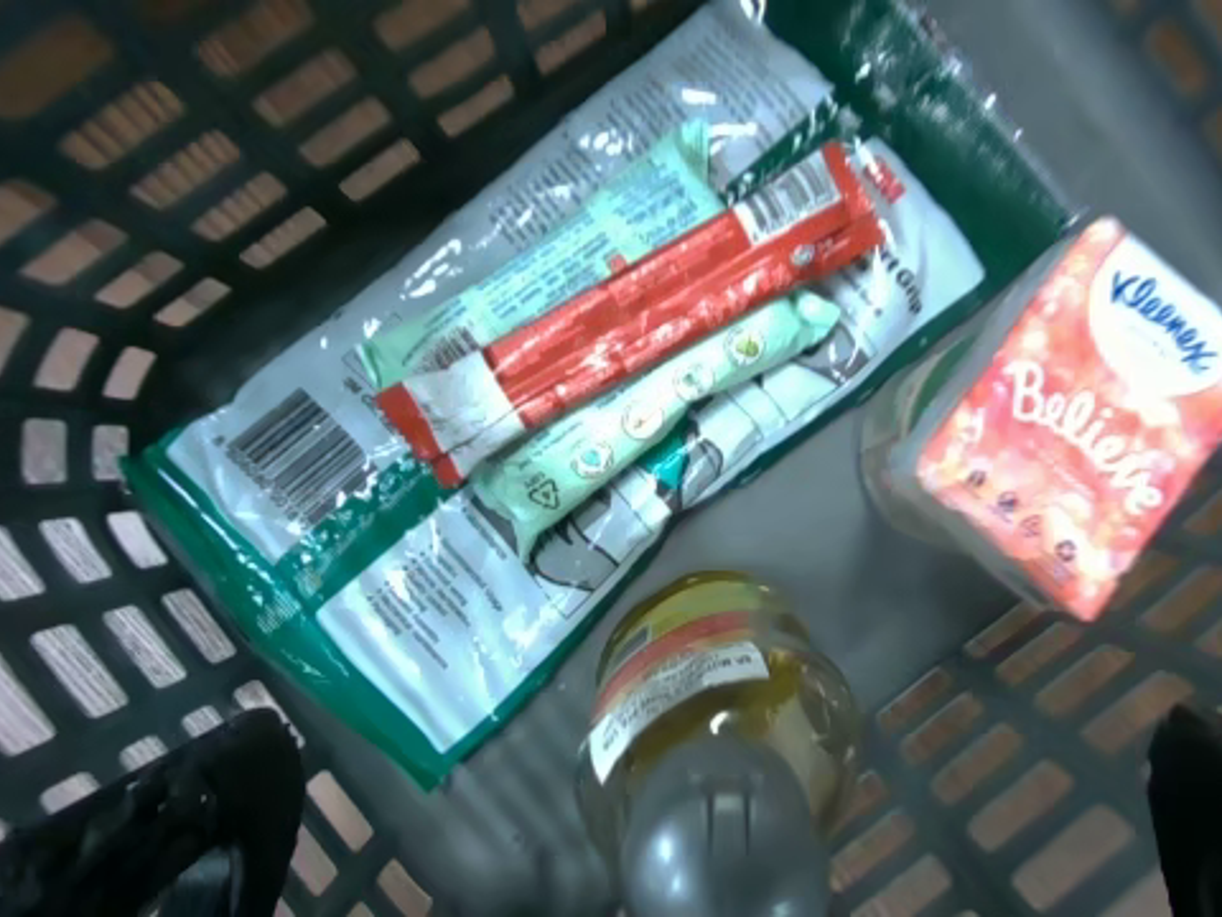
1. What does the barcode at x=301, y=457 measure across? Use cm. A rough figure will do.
Around 4 cm.
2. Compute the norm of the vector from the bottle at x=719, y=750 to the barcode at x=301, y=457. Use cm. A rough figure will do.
Around 19 cm.
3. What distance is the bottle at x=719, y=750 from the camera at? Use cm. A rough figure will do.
Around 13 cm.
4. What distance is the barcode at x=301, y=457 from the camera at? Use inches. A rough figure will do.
Around 10 in.
